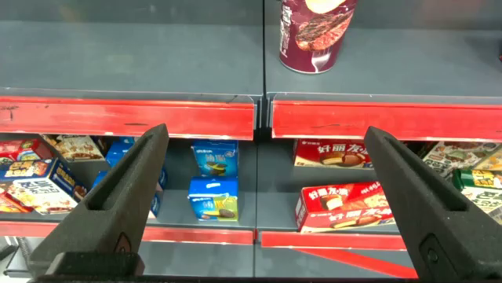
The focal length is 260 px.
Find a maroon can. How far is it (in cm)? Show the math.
Position in the image: (314, 19)
Opposite edges: (281, 36), (343, 36)
Span in pixels = 343 - 281 = 62 px
Real span ~ 6.1 cm
Depth = focal length * real span / span in pixels = 260 * 6.1 / 62 = 25.6 cm
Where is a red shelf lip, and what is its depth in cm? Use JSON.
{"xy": [48, 115], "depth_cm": 28.1}
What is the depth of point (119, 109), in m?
0.272
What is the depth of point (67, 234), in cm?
6.7
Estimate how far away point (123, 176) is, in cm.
8.9
